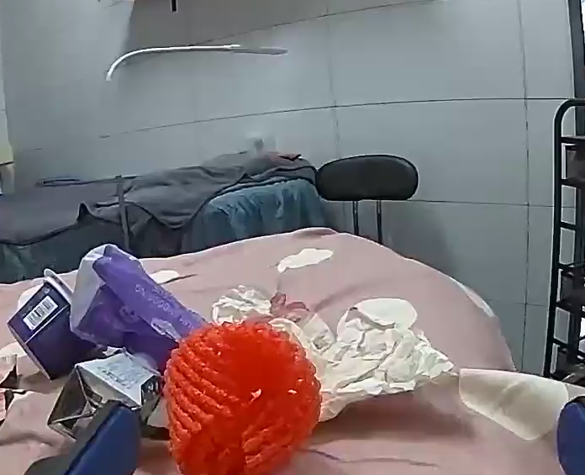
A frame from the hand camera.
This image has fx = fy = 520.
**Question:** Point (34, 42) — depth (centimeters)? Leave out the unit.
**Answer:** 256.7

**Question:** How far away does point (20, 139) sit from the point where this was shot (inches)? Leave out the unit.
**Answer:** 112.7

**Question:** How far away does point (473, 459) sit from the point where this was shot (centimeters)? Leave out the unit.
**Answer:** 23.1

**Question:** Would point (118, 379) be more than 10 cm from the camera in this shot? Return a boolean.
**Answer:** true

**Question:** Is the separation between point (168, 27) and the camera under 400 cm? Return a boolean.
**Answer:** true

